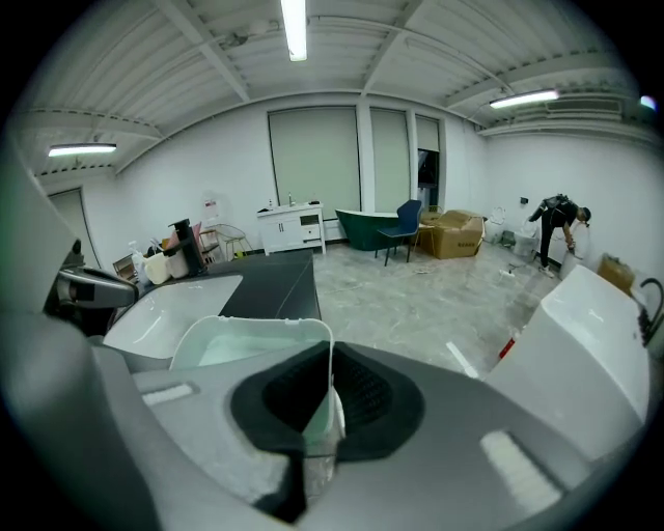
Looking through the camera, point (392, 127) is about 2.27 m away.
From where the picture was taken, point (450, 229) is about 1.81 m away.
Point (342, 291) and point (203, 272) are 1.27 m apart.
